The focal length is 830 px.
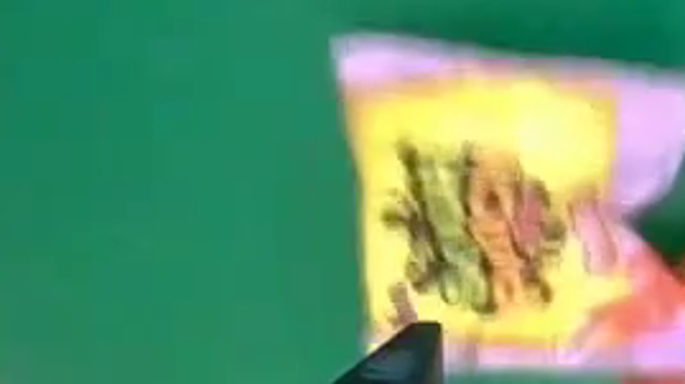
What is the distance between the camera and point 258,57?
201 mm

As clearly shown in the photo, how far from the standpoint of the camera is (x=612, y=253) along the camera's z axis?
0.521ft

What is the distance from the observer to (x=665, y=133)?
160 millimetres

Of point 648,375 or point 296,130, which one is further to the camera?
point 296,130

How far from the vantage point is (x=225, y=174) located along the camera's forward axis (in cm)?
21.3

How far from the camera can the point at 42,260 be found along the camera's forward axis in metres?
0.238

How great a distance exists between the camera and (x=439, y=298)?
0.173 meters

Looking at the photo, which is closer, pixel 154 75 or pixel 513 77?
pixel 513 77

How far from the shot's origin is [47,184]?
230mm

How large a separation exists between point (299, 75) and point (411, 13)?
0.100 ft

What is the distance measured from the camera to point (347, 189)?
0.204 meters

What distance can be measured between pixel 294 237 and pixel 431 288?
49 mm

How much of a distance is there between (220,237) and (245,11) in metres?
0.057

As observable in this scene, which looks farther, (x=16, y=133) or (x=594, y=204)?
(x=16, y=133)

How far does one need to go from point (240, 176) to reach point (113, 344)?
64mm

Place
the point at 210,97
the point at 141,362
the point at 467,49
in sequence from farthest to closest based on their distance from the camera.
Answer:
the point at 141,362 > the point at 210,97 > the point at 467,49

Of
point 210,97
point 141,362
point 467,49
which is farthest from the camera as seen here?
point 141,362

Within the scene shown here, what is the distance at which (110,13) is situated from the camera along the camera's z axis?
0.690 feet

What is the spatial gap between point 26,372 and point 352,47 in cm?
13.9

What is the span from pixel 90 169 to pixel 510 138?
111 millimetres

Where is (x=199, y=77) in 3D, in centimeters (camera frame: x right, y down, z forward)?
(-3.2, -2.7, 20.8)

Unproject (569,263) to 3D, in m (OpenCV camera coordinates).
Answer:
(0.045, 0.014, 0.160)

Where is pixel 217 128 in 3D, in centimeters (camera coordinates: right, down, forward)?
(-2.8, -1.5, 21.0)
